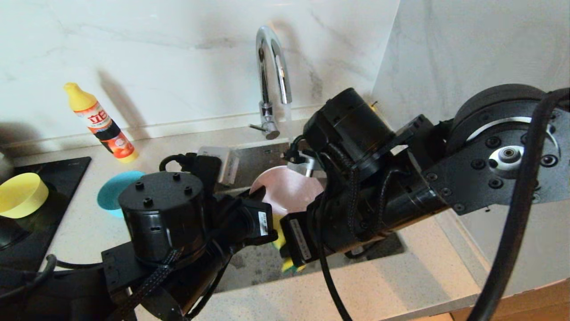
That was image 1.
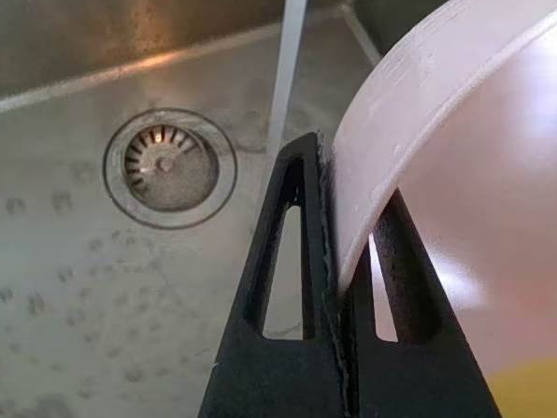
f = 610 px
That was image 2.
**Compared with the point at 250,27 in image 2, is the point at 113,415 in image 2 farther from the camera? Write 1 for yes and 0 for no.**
0

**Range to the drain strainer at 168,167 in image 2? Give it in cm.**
52.7 cm

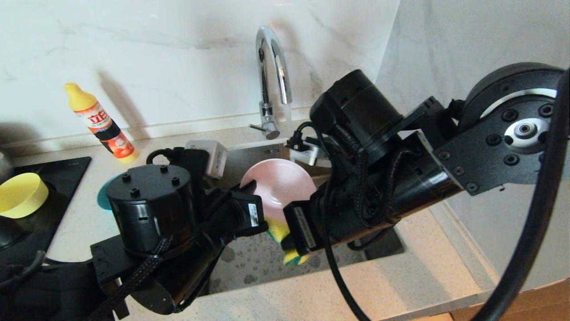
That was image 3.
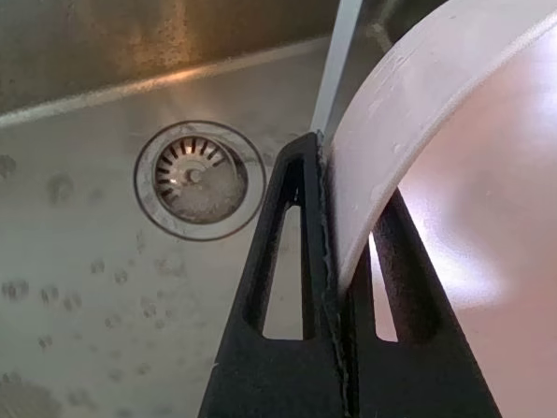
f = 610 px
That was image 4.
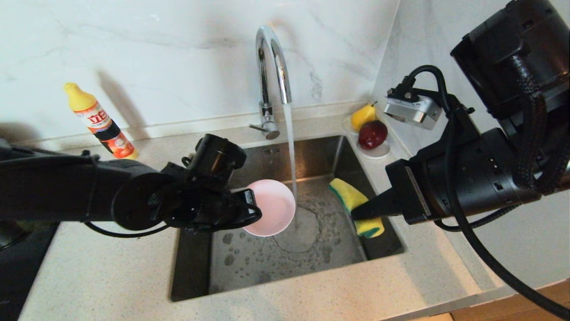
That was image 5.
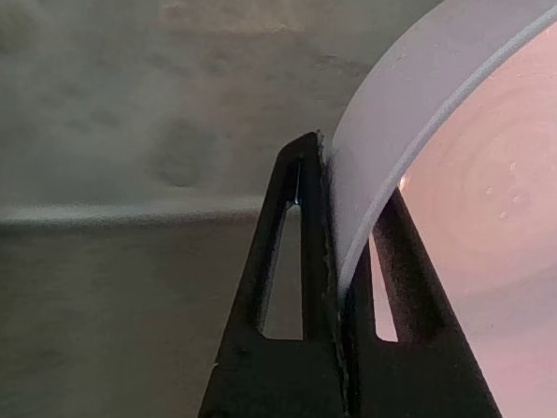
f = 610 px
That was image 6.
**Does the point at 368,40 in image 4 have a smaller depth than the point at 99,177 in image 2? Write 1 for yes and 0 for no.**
0

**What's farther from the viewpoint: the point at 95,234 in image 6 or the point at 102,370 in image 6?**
the point at 95,234 in image 6

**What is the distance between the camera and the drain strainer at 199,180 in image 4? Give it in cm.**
53.3 cm

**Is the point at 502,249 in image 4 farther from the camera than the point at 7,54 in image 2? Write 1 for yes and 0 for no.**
0

